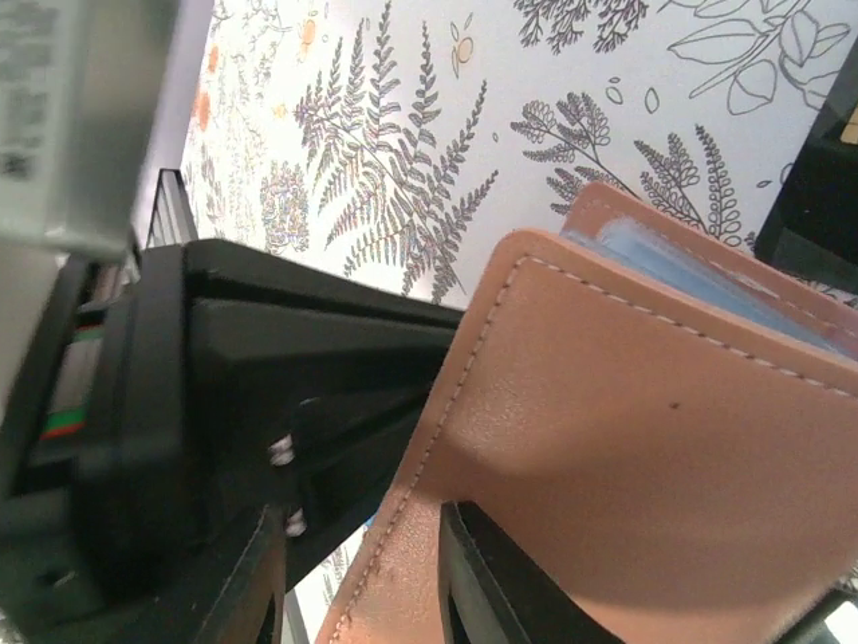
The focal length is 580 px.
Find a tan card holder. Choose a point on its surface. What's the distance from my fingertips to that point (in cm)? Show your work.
Where the fingertips would meet: pixel (369, 532), depth: about 9.5 cm
Tan card holder: pixel (684, 452), depth: about 8.3 cm
Ahead = object depth - fingertip depth = 8.3 - 9.5 = -1.2 cm
Right of the fingertips: about 4.5 cm
Down from the fingertips: about -1.6 cm
Straight-line distance = sqrt(ahead^2 + right^2 + down^2) = sqrt((-1.2)^2 + 4.5^2 + (-1.6)^2) = 4.9 cm
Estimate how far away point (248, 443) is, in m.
0.10
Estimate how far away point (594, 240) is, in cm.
12.0
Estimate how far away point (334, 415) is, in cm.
14.5
